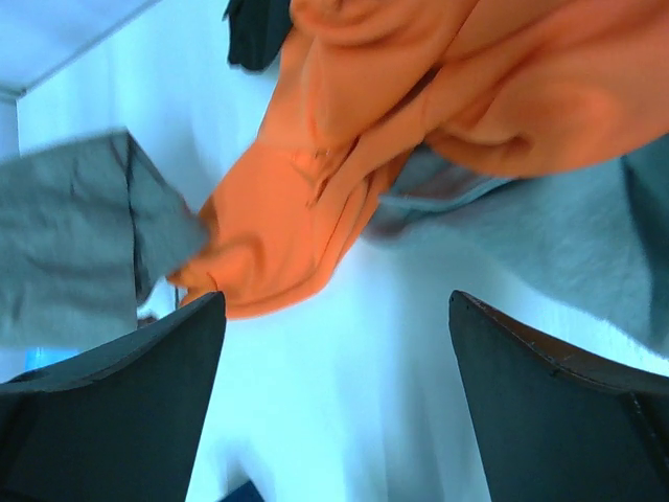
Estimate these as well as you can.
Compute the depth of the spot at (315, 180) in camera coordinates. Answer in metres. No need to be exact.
About 0.39 metres.

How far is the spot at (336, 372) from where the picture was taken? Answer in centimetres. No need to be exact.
42 centimetres.

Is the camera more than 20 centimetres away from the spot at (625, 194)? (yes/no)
yes

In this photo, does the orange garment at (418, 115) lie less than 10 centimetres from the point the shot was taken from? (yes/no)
no

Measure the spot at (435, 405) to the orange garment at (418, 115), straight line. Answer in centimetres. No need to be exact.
Looks like 25 centimetres.

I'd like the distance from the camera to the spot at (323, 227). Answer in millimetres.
Around 359 millimetres.

